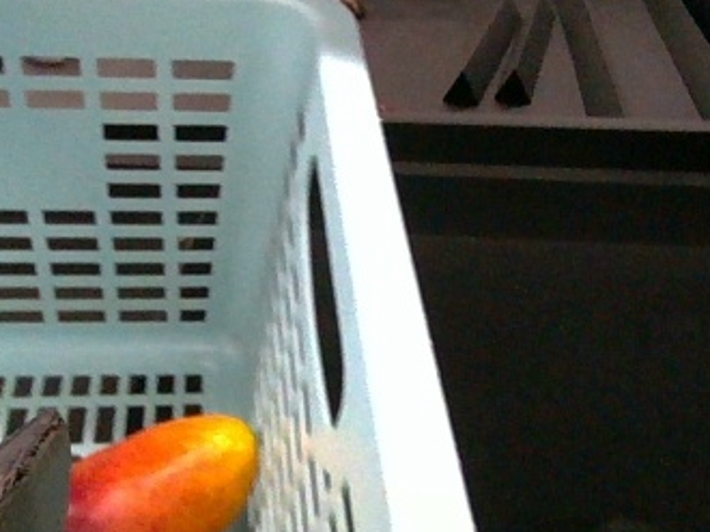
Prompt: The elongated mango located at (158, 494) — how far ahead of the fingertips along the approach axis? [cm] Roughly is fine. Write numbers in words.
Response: Fifteen centimetres.

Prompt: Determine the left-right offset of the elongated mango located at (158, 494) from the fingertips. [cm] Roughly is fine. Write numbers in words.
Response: Left eight centimetres.

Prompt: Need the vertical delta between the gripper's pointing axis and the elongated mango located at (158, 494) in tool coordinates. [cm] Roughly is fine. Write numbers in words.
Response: Down sixteen centimetres.

